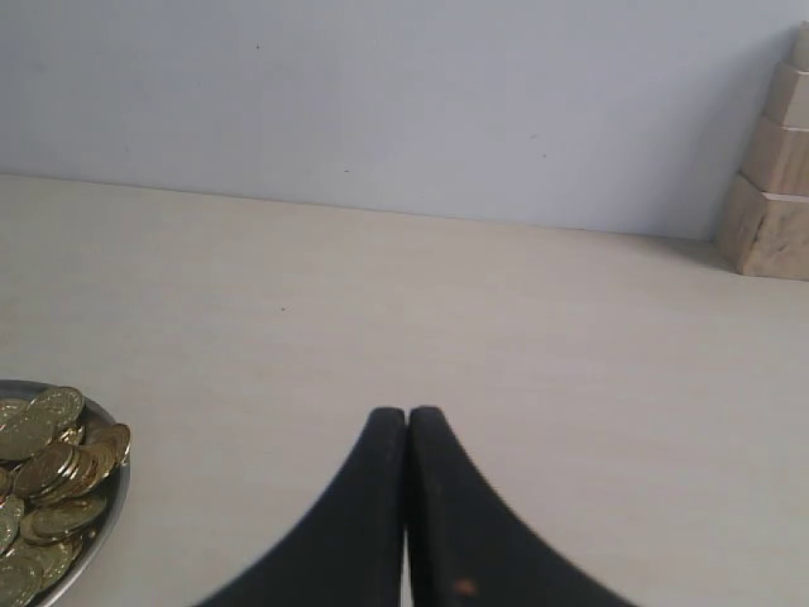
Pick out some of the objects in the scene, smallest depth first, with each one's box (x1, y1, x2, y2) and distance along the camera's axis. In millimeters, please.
gold coin: [9, 539, 75, 592]; 291 mm
gold coin: [32, 494, 106, 539]; 309 mm
gold coin: [19, 512, 59, 545]; 311 mm
gold coin: [33, 449, 97, 507]; 327 mm
round metal tray: [0, 379, 130, 607]; 330 mm
gold coin: [14, 441, 78, 498]; 336 mm
gold coin: [92, 424, 131, 465]; 346 mm
gold coin: [57, 425, 85, 446]; 359 mm
gold coin: [28, 387, 85, 431]; 373 mm
wooden block: [765, 63, 809, 129]; 541 mm
wooden block: [791, 21, 809, 71]; 542 mm
wooden block: [742, 116, 809, 196]; 553 mm
wooden block: [717, 176, 809, 281]; 574 mm

